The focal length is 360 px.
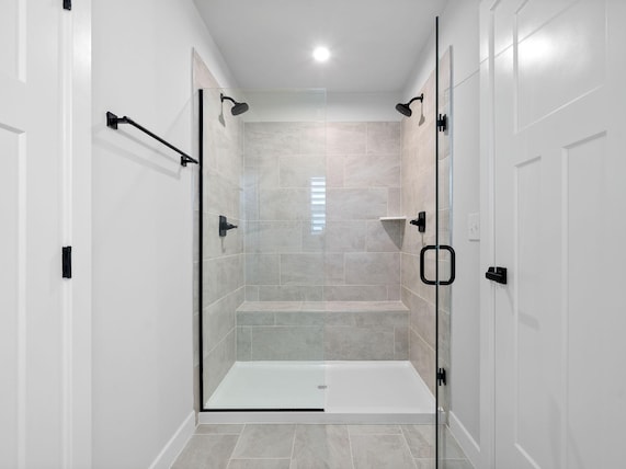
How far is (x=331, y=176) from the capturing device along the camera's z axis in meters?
3.56

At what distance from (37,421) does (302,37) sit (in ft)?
8.27

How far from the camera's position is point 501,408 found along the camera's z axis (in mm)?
1394

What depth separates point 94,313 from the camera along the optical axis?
1221mm

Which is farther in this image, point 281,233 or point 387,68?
point 387,68

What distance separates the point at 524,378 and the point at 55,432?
4.75 feet

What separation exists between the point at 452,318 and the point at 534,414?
629 mm

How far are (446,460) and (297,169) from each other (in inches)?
69.2

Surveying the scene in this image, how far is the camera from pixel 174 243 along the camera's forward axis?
1.91 metres

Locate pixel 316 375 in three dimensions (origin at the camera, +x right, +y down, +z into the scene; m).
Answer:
(0.02, 0.90, 2.30)

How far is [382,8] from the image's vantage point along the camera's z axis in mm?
2195

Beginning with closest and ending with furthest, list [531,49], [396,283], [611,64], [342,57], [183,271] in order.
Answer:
[611,64] < [531,49] < [183,271] < [342,57] < [396,283]

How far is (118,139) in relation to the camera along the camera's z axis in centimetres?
137

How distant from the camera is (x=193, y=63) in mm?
2161

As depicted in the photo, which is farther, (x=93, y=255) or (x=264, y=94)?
(x=264, y=94)

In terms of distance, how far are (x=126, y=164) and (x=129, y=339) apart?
2.25 feet

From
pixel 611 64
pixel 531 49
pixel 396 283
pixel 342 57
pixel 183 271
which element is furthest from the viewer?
pixel 396 283

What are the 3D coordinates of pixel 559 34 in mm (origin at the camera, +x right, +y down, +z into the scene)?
(726, -588, 1040)

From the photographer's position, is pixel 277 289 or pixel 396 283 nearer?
pixel 277 289

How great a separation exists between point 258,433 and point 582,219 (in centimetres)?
195

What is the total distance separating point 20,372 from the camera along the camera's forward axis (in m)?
0.87

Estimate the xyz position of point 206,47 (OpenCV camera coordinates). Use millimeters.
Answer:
(-703, -1241, 2420)

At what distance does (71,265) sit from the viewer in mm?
1030
